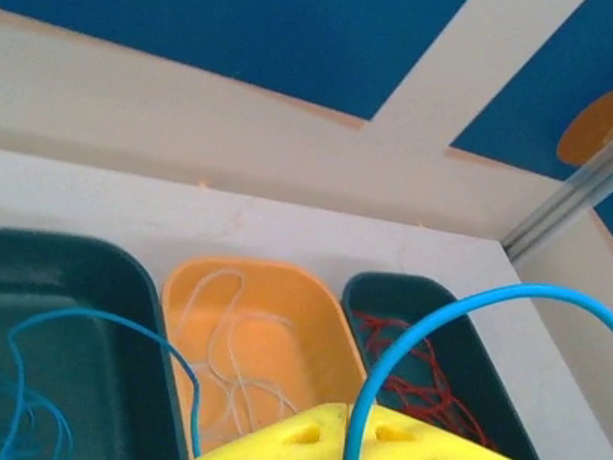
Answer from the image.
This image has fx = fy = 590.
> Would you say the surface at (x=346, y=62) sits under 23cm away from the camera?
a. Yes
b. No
b. No
